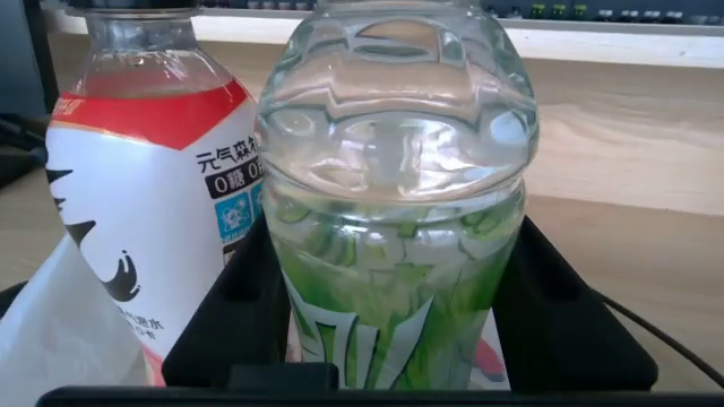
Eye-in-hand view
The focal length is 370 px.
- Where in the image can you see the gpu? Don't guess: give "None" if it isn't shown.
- None
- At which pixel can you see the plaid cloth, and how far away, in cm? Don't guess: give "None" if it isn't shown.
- None
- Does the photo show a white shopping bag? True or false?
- true
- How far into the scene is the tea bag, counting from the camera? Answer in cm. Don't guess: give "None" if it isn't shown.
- None
